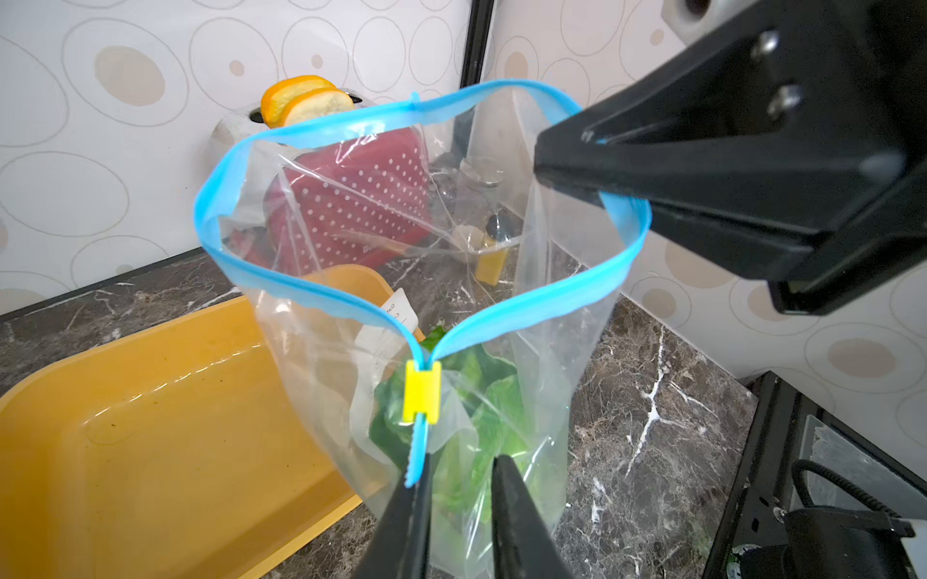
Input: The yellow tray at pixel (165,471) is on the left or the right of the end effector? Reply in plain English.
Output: Compared with the jaws, the yellow tray at pixel (165,471) is off to the left.
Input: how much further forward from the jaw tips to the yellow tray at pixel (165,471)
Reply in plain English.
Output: The fingertips would come level with the yellow tray at pixel (165,471) after a forward move of 14.3 cm.
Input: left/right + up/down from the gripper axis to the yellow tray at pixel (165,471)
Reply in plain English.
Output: To line the gripper up with the yellow tray at pixel (165,471) in its own frame, it should move 28.6 cm to the left and 20.2 cm down.
